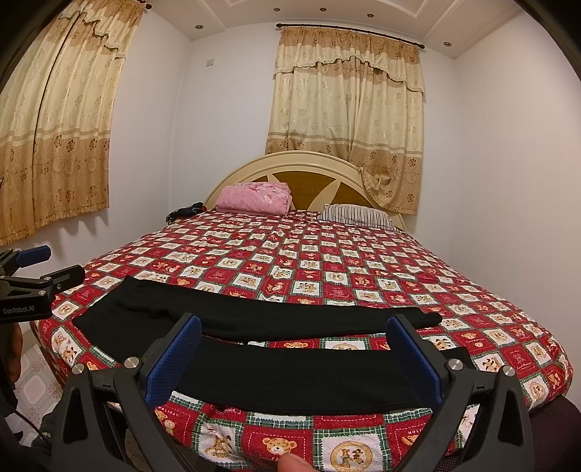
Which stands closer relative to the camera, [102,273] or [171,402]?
[171,402]

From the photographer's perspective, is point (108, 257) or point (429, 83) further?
point (429, 83)

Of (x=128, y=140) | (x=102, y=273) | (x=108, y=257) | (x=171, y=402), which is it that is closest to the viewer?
(x=171, y=402)

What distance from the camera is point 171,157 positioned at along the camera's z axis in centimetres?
204.8

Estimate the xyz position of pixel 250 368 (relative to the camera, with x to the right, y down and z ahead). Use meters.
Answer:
(-0.069, 0.194, 0.324)

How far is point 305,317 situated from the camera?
0.466 meters

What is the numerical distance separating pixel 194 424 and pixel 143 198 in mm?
2150

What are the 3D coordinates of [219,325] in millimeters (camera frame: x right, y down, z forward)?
(-151, 156, 426)

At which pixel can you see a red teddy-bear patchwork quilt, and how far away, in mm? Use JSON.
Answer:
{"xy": [327, 261], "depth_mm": 866}

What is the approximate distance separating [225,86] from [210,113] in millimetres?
341

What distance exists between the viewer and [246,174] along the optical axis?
199.5cm

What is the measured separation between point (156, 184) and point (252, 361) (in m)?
2.231

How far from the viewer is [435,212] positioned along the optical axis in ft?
6.129

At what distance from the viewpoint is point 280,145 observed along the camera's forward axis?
189.9 centimetres

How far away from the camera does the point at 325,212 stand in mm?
1714

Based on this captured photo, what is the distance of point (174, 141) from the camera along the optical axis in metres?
1.995

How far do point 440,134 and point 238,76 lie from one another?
213.0 cm

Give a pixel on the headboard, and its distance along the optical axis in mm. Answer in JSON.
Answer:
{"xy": [301, 171], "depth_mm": 1924}

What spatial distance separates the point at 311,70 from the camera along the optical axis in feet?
5.318
